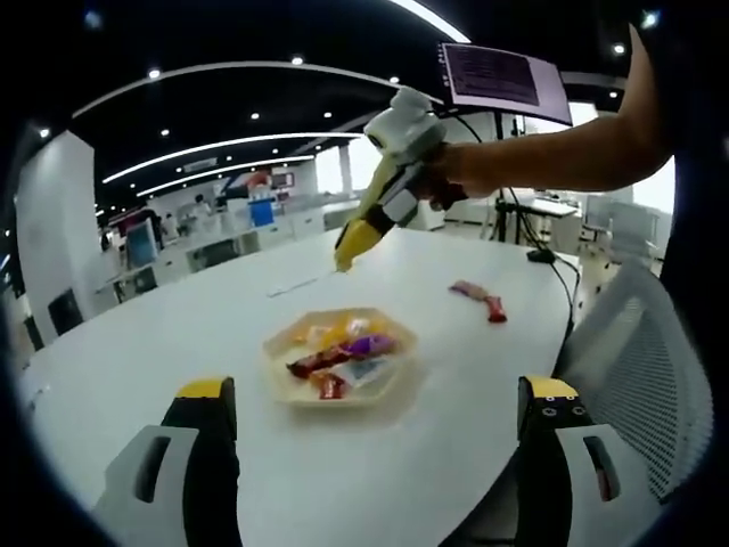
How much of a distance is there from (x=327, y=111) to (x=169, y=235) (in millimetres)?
4701

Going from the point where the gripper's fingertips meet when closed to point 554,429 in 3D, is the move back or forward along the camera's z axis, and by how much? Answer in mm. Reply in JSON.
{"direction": "back", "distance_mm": 72}

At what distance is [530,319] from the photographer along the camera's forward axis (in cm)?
35.3

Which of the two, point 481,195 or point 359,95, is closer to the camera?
point 481,195

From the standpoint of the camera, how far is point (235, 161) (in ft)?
17.37

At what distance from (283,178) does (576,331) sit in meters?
5.75

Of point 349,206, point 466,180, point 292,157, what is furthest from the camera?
point 292,157

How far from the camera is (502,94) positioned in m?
0.64

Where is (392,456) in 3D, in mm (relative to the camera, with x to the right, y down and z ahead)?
(17, 169, 180)

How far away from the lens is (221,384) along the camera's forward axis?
0.09 meters

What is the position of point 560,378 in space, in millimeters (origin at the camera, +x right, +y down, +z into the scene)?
(245, 134, 224)

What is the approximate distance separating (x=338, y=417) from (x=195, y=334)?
1.290 ft

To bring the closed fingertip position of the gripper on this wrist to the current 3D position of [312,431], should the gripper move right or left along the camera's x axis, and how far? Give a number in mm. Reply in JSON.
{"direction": "left", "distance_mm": 64}

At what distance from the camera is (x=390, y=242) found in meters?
0.94

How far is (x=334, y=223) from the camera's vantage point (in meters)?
3.15

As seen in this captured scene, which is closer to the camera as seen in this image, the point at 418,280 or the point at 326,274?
the point at 418,280

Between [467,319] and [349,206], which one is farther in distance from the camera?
[349,206]

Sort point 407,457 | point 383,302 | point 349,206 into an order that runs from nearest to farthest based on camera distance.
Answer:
point 407,457, point 383,302, point 349,206

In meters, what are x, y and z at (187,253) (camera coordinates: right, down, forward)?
(-1.812, -0.223, 1.804)

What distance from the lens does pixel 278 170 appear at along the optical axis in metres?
5.37

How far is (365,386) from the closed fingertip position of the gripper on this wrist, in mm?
151

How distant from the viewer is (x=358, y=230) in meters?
0.24

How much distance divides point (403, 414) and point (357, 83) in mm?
4301

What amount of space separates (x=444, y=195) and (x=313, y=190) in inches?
233.68

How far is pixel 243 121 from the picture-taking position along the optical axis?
3.38 m

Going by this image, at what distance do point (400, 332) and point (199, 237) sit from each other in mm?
2401

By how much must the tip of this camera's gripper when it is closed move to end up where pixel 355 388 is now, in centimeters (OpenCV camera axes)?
(-1.9, 7.5, 12.6)
